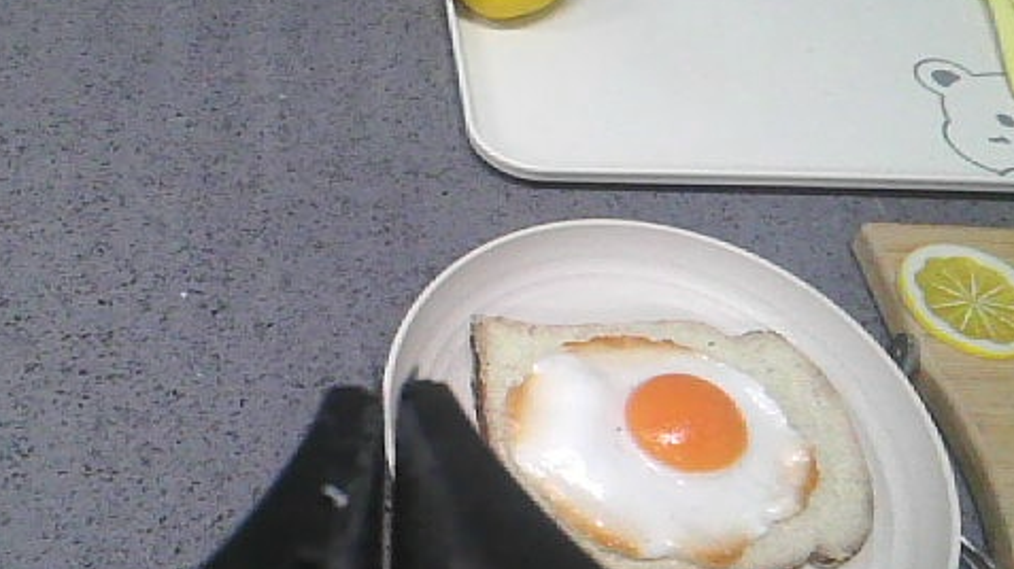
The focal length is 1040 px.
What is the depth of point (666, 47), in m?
0.567
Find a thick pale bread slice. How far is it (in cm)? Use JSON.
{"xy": [832, 527], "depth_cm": 35.6}
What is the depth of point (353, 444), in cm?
10.2
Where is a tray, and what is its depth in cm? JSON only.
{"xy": [759, 39], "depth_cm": 58.1}
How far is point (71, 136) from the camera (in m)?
0.478
